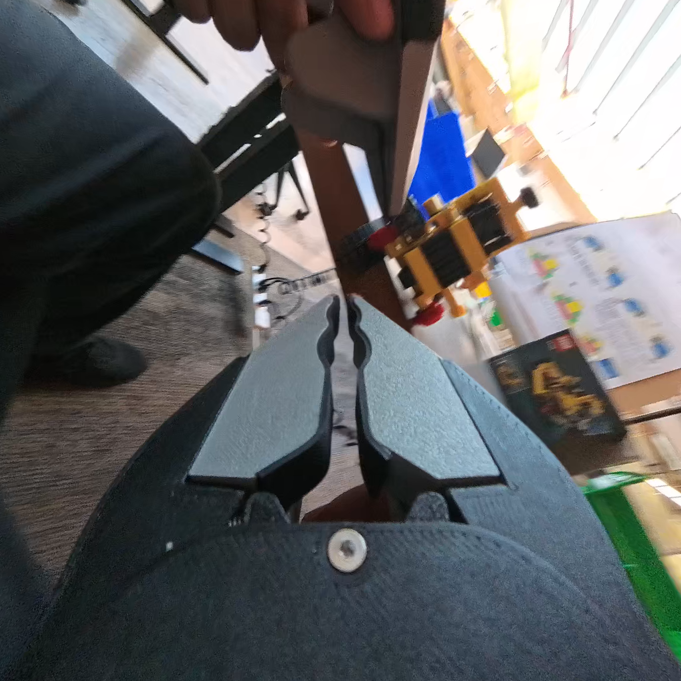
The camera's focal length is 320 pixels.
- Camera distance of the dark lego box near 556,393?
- 17.3 inches.
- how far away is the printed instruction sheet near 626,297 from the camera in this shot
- 21.3 inches.
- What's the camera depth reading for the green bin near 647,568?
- 19.1 inches.
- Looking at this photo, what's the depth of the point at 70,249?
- 11.0 inches.
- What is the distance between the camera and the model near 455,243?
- 5.8 inches.
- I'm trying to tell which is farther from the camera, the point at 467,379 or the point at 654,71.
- The point at 654,71.
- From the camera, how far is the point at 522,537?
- 2.2 inches.
